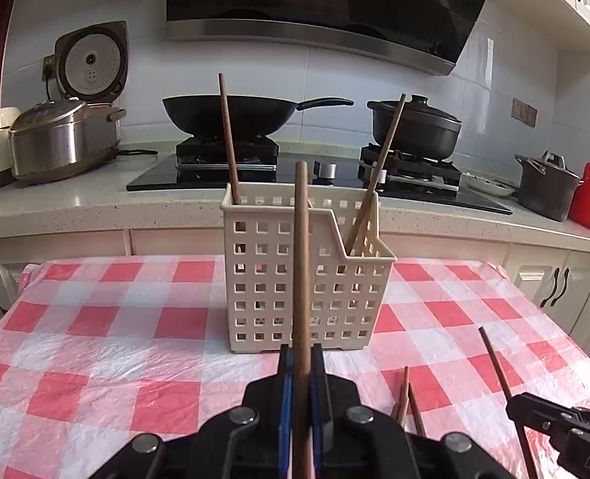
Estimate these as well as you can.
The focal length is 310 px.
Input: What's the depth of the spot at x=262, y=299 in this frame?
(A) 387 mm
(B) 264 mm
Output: (B)
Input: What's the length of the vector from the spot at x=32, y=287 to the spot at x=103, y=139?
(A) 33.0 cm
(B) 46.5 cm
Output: (B)
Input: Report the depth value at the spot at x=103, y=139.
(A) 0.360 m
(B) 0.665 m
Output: (B)
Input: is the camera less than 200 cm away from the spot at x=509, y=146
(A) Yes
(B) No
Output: (A)
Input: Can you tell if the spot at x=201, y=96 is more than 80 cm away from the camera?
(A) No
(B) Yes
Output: (A)
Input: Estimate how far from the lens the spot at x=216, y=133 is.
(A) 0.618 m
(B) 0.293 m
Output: (A)
